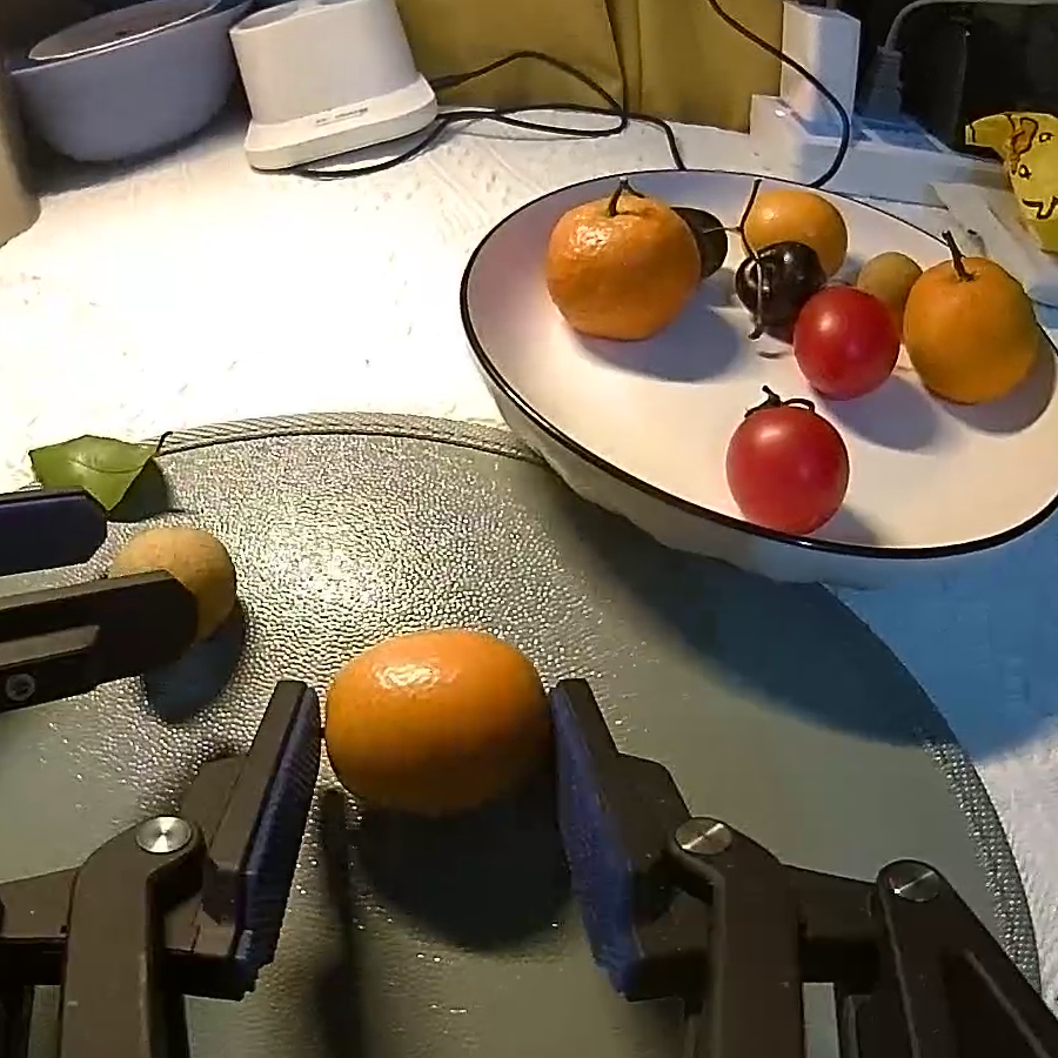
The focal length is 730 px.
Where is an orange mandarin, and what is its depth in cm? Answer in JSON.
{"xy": [433, 722], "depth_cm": 10.3}
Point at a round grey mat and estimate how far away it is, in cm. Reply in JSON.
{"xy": [792, 681], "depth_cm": 13.0}
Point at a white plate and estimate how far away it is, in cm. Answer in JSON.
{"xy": [968, 515], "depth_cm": 13.6}
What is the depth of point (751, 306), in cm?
19.3
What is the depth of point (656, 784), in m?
0.090
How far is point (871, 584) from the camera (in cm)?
12.5
